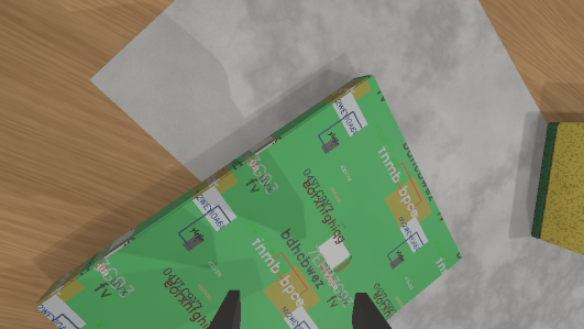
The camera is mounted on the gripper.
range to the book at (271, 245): 17.3 cm
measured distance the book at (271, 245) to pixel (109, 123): 10.8 cm
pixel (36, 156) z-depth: 15.0 cm
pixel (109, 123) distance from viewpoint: 15.8 cm
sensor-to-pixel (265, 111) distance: 18.2 cm
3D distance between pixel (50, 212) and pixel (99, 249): 3.1 cm
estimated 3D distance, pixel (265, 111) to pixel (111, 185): 9.4 cm
